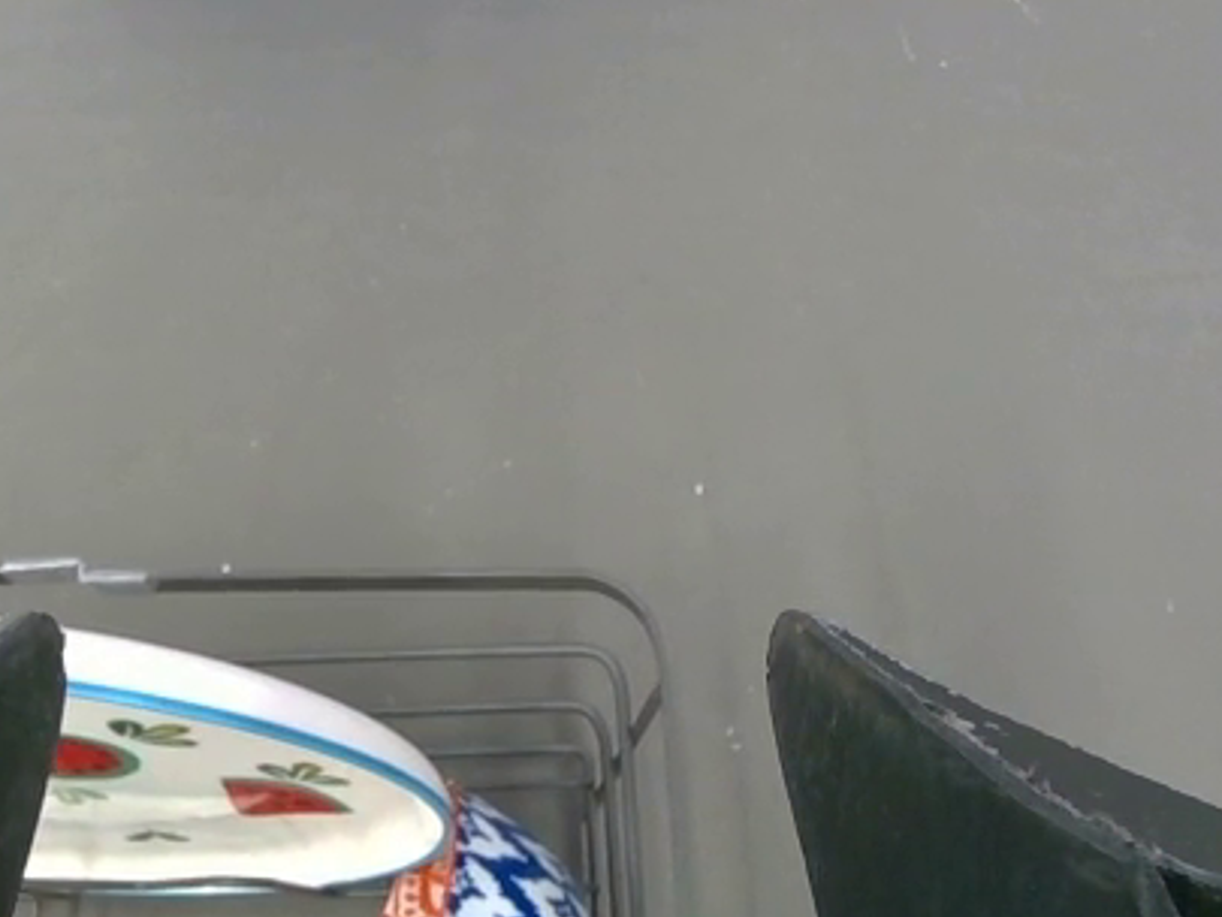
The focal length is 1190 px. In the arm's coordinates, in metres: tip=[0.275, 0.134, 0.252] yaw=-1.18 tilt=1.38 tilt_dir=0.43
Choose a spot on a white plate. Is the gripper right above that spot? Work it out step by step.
White plate: pixel (197, 767)
Going straight down, the gripper lands at: (526, 849)
Offset right in the picture ≈ -0.080 m
Offset up in the picture ≈ 0.022 m
Picture right, in the arm's axes = (cos(yaw), sin(yaw)) = (cos(-1.18), sin(-1.18)) = (0.381, -0.925)
Picture up, in the arm's axes = (-sin(yaw), cos(yaw)) = (0.925, 0.381)
Move = offset right × picture right + offset up × picture up = -0.080 × (0.381, -0.925) + 0.022 × (0.925, 0.381) = (-0.010, 0.082) m
Target = tip + move = (0.275, 0.134) + (-0.010, 0.082) = (0.265, 0.216) m
Distance to move = √((-0.010)² + 0.082²) = 0.083 m
Lined up (within 0.02 m)? 0.083 ≥ 0.02, so no
